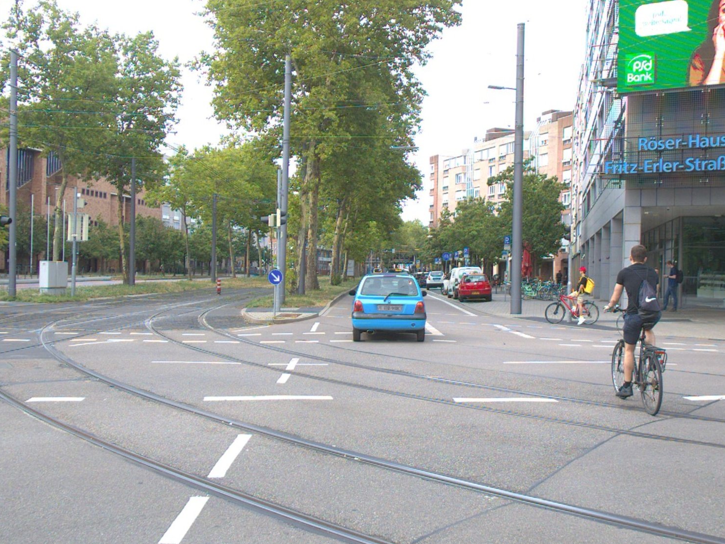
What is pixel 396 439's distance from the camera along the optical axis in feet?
24.6

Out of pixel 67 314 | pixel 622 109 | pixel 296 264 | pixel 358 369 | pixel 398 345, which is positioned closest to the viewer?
pixel 358 369

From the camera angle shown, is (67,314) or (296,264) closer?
(67,314)

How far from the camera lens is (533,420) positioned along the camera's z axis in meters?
8.65

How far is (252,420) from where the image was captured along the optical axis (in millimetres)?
8369

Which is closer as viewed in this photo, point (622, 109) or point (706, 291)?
point (622, 109)

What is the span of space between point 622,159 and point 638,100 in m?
2.39

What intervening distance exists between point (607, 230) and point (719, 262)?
8980 millimetres

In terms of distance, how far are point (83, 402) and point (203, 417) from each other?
5.66ft

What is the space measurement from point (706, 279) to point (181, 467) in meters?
32.9

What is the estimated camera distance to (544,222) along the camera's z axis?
57.6 meters

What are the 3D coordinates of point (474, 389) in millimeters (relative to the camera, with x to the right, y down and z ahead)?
(1537, 1538, 10895)

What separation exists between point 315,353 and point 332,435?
7.60 m

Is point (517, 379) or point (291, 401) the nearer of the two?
point (291, 401)

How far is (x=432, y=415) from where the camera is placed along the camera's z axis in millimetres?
8766

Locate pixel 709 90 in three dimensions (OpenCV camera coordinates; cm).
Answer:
(1176, -588, 2678)

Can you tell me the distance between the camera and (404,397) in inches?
397

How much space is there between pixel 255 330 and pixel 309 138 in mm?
15700

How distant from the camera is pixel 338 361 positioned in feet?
46.1

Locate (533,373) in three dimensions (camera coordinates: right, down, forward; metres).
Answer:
(2.64, 1.51, 12.25)

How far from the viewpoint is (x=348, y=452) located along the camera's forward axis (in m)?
7.05

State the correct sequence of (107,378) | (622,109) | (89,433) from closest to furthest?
(89,433) → (107,378) → (622,109)

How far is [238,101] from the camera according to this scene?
38.2 meters
